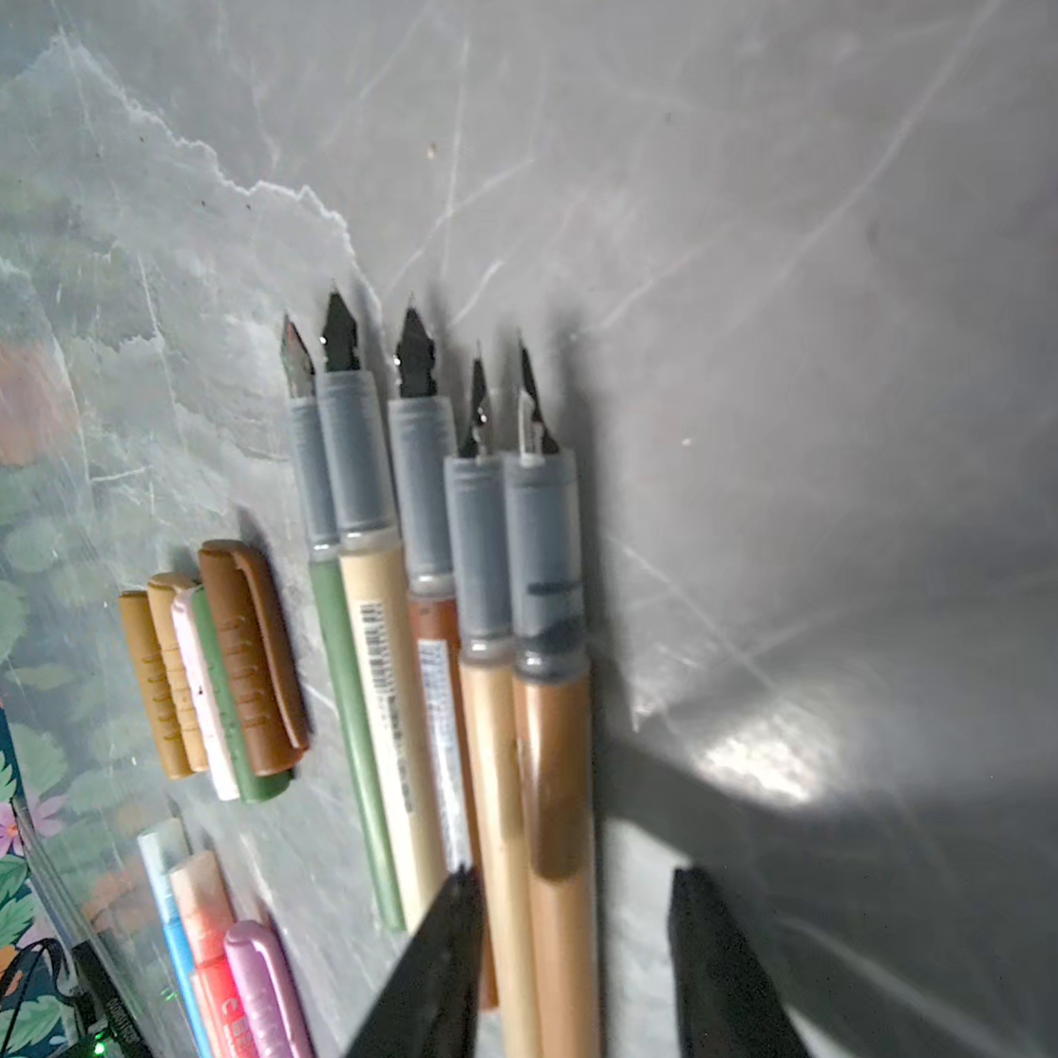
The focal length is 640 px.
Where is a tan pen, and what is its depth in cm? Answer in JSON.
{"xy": [539, 469], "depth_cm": 9.3}
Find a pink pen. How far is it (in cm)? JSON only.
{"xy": [255, 952], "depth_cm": 21.5}
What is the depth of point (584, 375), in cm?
9.2
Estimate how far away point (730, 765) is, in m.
0.09
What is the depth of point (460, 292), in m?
0.10
